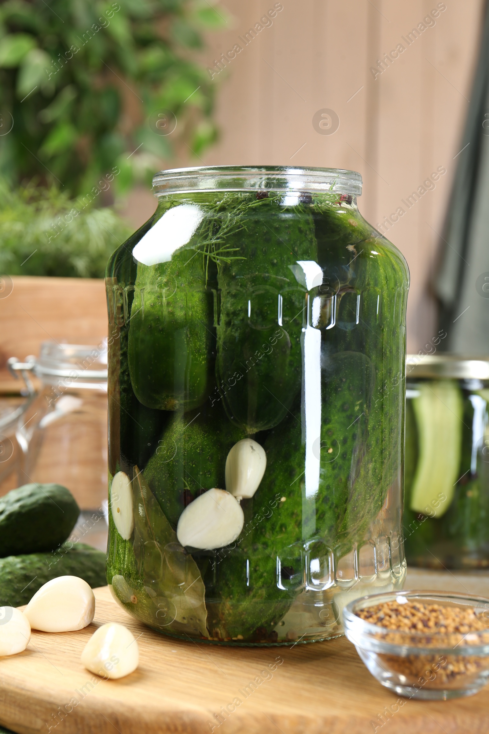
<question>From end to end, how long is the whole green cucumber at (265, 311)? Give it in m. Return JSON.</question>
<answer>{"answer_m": 0.108}</answer>
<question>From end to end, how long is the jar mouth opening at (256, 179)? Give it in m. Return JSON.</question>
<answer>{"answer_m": 0.100}</answer>
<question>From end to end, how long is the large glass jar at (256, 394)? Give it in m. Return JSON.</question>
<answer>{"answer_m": 0.219}</answer>
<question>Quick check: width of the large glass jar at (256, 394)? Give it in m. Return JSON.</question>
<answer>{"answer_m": 0.136}</answer>
